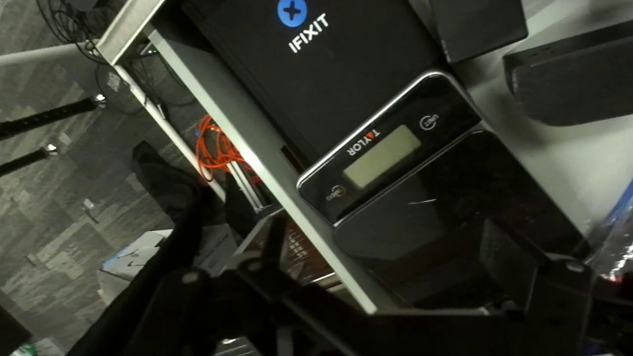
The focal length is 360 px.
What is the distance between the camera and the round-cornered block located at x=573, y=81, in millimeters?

212

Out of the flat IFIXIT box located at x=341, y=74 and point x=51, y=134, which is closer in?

flat IFIXIT box located at x=341, y=74

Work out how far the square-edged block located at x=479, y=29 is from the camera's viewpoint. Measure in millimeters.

210

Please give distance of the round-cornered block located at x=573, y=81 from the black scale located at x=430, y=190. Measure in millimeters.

111

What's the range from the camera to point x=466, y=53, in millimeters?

217

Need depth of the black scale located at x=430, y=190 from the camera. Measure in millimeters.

275

